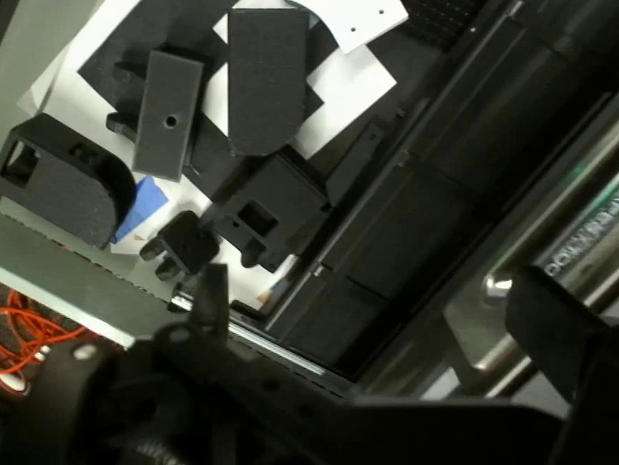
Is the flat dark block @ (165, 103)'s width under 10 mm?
no

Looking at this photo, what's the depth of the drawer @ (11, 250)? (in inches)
Somewhere near 13.8 in.

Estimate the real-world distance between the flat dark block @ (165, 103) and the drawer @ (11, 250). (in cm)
They're about 14.9 cm apart.

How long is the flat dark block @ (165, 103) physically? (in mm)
Roughly 75 mm.

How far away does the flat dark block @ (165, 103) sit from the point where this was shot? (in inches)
It's about 12.1 in away.

